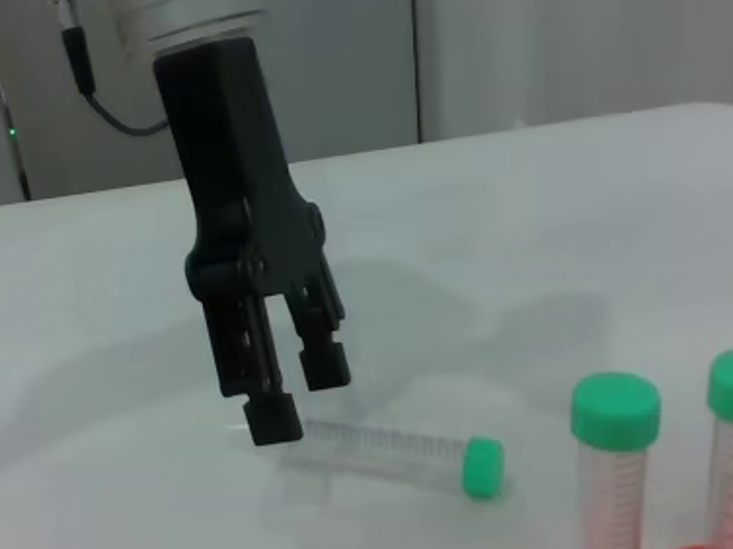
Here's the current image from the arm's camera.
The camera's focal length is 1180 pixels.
Along the camera's viewing axis, the spot at pixel 437,113 is 77.7in out.
Along the camera's viewing axis, the spot at pixel 402,230 is 26.8in out.
Along the camera's viewing axis, the spot at pixel 59,524 is 17.9in out.
Along the camera's viewing axis, the spot at pixel 655,454 is 19.0in out.
Along the camera's viewing axis, the spot at pixel 346,298 is 24.0in out.
Along the camera's viewing axis, the spot at pixel 424,534 is 17.4in out.
